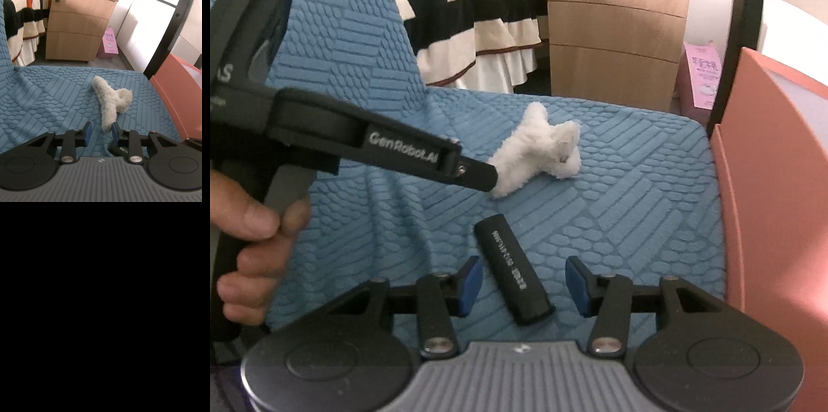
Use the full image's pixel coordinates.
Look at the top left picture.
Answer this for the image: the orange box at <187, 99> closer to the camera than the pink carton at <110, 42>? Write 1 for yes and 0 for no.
1
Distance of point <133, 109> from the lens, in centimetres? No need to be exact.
Around 26 centimetres.
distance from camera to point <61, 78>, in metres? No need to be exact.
Somewhere near 0.25 metres.
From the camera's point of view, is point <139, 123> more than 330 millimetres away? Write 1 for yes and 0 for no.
0
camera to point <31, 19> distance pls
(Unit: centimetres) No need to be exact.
It's roughly 36 centimetres from the lens.
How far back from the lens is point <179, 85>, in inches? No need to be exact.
I'd estimate 10 inches.
